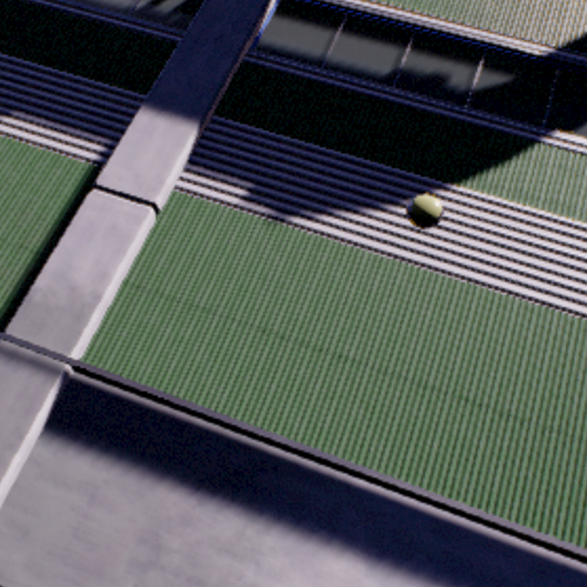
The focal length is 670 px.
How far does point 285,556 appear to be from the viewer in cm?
712

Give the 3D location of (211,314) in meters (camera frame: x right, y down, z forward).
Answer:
(-1.08, 0.29, 8.54)

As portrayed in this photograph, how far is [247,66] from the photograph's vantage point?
10.8m

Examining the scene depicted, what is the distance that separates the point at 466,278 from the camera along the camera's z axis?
9.10 meters

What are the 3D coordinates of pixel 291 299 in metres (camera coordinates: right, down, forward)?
(-0.07, 0.11, 8.74)

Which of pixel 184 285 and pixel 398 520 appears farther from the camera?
pixel 184 285

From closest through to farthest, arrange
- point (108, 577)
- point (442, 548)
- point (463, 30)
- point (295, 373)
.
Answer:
point (108, 577)
point (442, 548)
point (295, 373)
point (463, 30)

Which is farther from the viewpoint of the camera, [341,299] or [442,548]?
[341,299]

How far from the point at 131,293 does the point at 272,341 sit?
6.39 ft

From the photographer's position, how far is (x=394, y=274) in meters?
9.05

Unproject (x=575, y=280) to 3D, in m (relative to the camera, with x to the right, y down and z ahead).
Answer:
(3.61, -0.12, 9.20)

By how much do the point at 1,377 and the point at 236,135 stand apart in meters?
4.85

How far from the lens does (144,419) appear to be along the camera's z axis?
25.5ft

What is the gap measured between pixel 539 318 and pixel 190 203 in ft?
15.9

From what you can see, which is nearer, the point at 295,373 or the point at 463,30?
the point at 295,373

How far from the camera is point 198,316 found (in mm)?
8513

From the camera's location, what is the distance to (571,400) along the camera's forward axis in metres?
8.33

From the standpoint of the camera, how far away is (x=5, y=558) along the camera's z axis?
22.4 ft

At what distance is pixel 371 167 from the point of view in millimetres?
9942

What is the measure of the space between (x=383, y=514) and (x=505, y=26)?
8247 millimetres

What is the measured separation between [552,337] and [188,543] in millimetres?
5127

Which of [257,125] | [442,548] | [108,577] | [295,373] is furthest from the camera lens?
[257,125]

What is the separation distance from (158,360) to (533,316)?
4.76 metres
